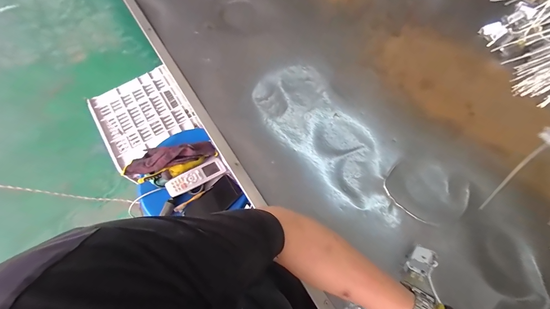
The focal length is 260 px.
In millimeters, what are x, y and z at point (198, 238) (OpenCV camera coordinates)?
(-70, 77, 234)

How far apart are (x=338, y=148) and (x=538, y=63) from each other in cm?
53.2

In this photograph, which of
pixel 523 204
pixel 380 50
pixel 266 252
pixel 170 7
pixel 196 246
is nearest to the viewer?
pixel 196 246

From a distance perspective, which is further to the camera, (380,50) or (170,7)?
(170,7)

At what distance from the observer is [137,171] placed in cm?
71.3

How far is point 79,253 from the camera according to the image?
169 mm

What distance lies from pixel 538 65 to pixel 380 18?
39.2cm

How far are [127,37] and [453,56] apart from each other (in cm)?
204.3

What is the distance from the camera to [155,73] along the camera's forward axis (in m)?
0.991

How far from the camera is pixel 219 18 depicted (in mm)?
747

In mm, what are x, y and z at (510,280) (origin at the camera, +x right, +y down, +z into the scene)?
(445, 239, 485)

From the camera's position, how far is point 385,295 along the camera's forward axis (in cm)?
29.1

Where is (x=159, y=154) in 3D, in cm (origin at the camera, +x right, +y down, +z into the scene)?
(-32.2, -0.1, 71.6)

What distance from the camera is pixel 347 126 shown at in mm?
608

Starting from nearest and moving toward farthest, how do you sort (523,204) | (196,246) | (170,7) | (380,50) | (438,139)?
1. (196,246)
2. (523,204)
3. (438,139)
4. (380,50)
5. (170,7)

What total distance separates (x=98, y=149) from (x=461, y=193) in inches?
65.63

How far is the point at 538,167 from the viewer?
0.473m

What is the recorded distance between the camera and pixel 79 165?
57.93 inches

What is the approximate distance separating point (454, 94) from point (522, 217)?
1.003ft

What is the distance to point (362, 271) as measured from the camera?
12.05 inches

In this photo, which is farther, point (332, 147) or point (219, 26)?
point (219, 26)

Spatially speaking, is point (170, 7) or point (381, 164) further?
point (170, 7)

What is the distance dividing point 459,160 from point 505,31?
1.251ft
